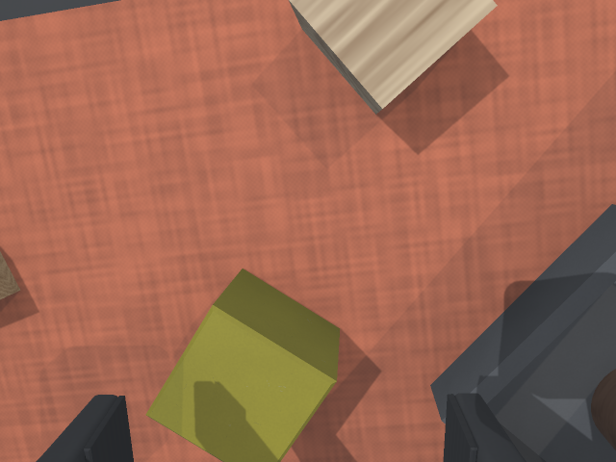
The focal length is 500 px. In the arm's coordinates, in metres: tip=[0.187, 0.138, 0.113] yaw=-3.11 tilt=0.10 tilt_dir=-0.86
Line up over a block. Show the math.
Block: at (250, 374)
Going straight down, the gripper lands at: (299, 369)
Error right in the image ≈ -0.017 m
Error up in the image ≈ -0.002 m
Image right, in the arm's axes = (cos(yaw), sin(yaw)) = (cos(-3.11), sin(-3.11)) = (-1.000, -0.032)
Image up, in the arm's axes = (-sin(yaw), cos(yaw)) = (0.032, -1.000)
Move = error right * image right + error up * image up = -0.017 * (-1.000, -0.032) + (-0.002) * (0.032, -1.000) = (0.017, 0.003) m
Target = tip + move = (0.187, 0.138) + (0.017, 0.003) = (0.204, 0.141) m
Length of the move = sqrt(0.017^2 + 0.003^2) = 0.017 m
Lined up to begin with (within 0.02 m)? 0.017 < 0.02, so yes
